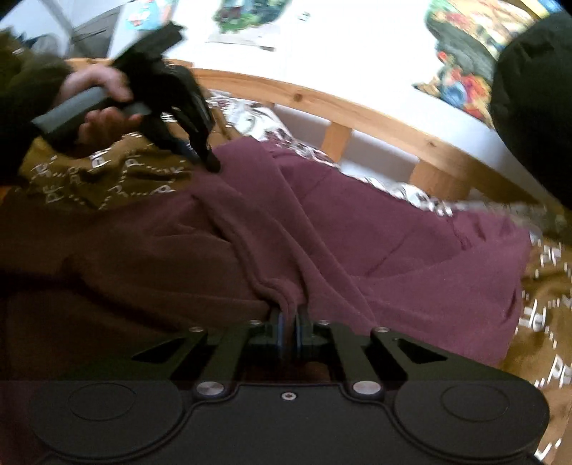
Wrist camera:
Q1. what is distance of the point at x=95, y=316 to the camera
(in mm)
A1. 128

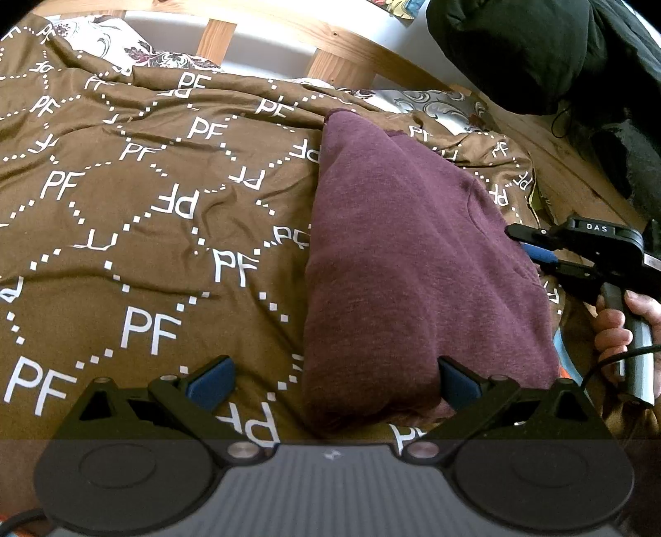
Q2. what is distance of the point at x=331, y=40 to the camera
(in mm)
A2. 375

